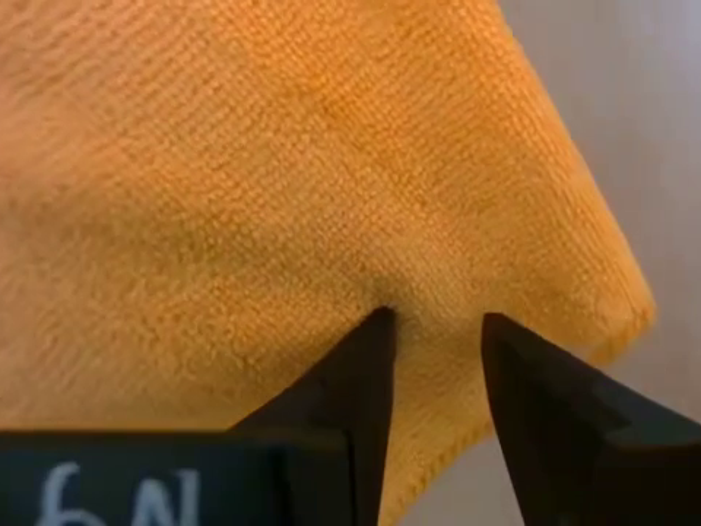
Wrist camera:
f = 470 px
**Question:** How far back from the lens is pixel <178, 189> in centimetres? Reply in plain English.
**Answer:** 9.3 cm, roughly.

**Question:** How far is it from pixel <178, 189> over to pixel <621, 178> in centimetres? Reply in plain English.
**Answer:** Roughly 10.2 cm in a straight line.

**Question:** Okay, pixel <257, 477> versus pixel <34, 317>: which one's closer to the camera? Reply in plain English.
**Answer:** Pixel <257, 477> is closest.

**Question:** For the log: distance between pixel <257, 477> and pixel <110, 174> in centimetres? Reply in plain English.
**Answer:** About 6.9 cm.

**Question:** Need depth of pixel <621, 178> from the camera. I need it in centimetres. Reply in plain English.
**Answer:** 11.4 cm, roughly.

**Question:** What is the depth value of pixel <31, 234> in centimetres? Reply in plain English.
**Answer:** 9.0 cm or so.

**Question:** If you measured from the camera, would pixel <25, 491> or pixel <110, 174> be closer? Reply in plain English.
**Answer:** That's pixel <25, 491>.

**Question:** Please estimate how far pixel <31, 234> lies from pixel <25, 491>. I need it in centimetres. Reply in plain English.
**Answer:** It comes to 6.7 cm.

